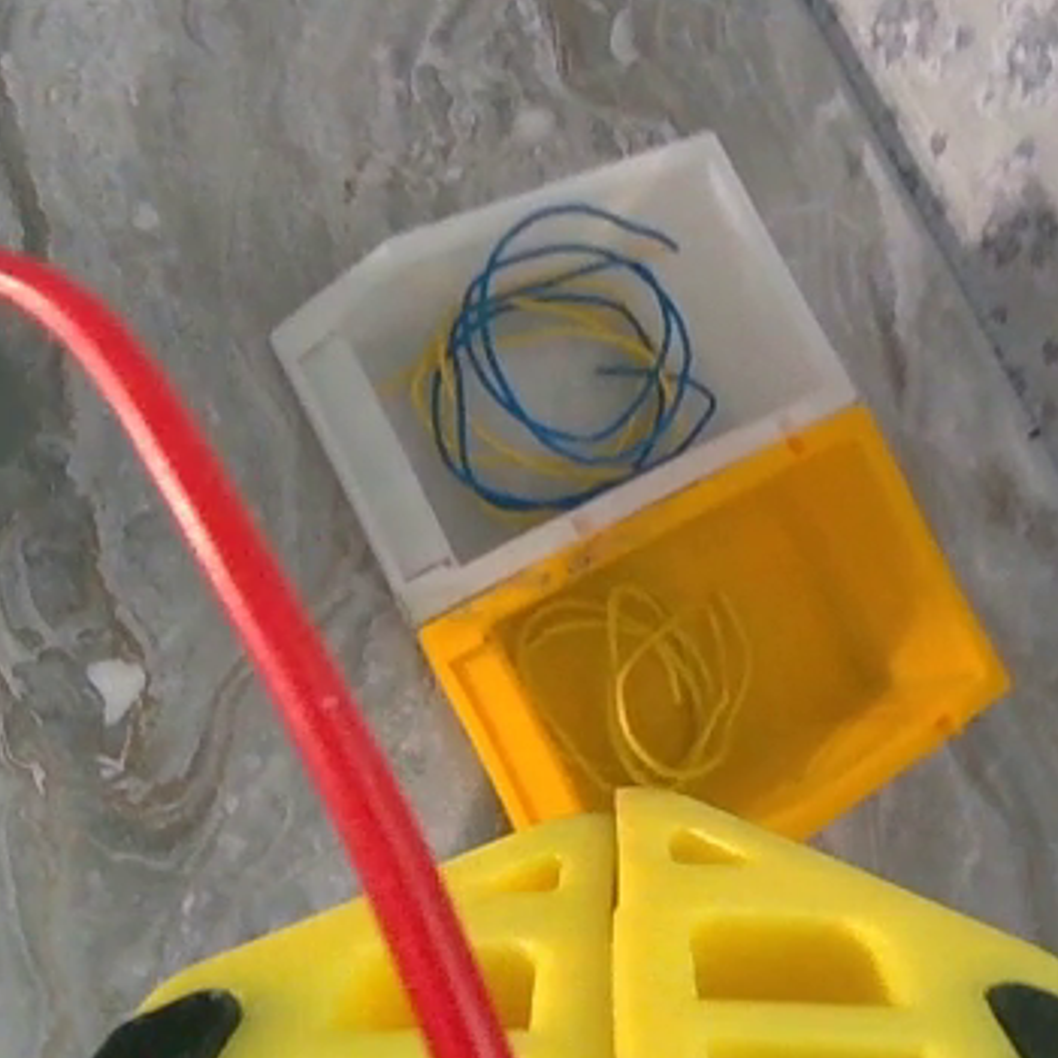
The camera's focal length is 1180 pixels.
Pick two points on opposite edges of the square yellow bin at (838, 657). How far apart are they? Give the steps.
Real span: about 18.4 cm
Edge pixels: (496, 790), (942, 560)
Span in pixels = sqrt((942 - 496)^2 + (790 - 560)^2) = 502 px
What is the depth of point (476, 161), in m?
0.517
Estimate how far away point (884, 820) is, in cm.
48.9
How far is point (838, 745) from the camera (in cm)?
44.9
